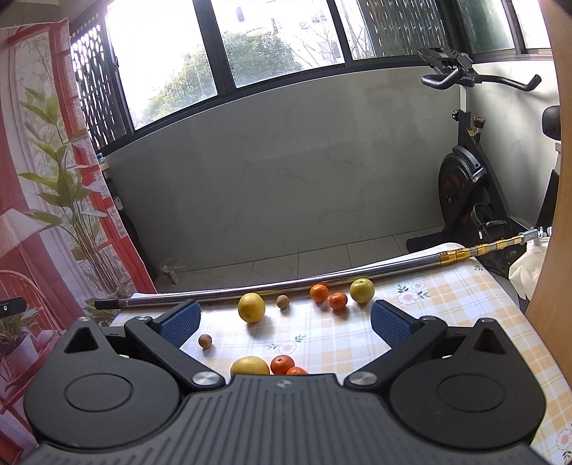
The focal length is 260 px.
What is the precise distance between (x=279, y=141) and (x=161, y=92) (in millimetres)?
893

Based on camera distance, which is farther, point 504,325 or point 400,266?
point 400,266

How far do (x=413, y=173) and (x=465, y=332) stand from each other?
1.51m

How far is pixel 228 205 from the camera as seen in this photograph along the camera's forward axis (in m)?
1.58

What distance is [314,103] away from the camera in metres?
1.27

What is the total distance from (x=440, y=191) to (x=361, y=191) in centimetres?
45.7

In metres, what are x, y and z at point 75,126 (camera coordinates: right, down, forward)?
(-0.857, -0.453, 0.777)

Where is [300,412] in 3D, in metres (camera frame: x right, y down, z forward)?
(0.003, 0.036, 0.046)

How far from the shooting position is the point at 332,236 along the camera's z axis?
1610 mm

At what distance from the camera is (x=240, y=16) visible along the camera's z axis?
117.2cm

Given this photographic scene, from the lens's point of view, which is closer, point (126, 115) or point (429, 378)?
point (429, 378)

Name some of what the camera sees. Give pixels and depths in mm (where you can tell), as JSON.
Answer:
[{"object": "large yellow citrus", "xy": [251, 307], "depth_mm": 497}, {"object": "green-yellow apple", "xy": [362, 290], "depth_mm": 467}, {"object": "yellow checked tablecloth", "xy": [447, 314]}, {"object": "lemon", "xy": [249, 366], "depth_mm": 358}, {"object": "long metal pole", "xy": [322, 279], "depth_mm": 549}, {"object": "small brown fruit", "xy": [282, 301], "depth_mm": 527}]

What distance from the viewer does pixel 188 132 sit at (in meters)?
1.40

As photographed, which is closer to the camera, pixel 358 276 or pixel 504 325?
pixel 504 325

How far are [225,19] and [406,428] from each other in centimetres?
180.3

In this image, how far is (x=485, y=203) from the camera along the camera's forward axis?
0.87m

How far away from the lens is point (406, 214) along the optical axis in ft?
4.89

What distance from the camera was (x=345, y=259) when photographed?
1.49m
